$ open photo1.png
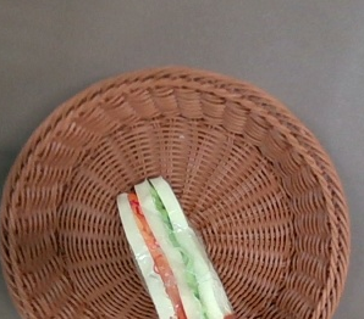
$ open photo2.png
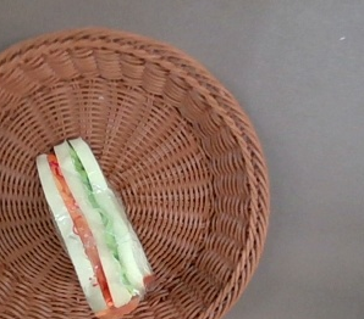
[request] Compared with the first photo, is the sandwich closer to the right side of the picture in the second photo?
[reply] no
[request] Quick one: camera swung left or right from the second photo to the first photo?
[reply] left
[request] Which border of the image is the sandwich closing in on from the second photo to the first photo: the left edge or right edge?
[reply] right edge
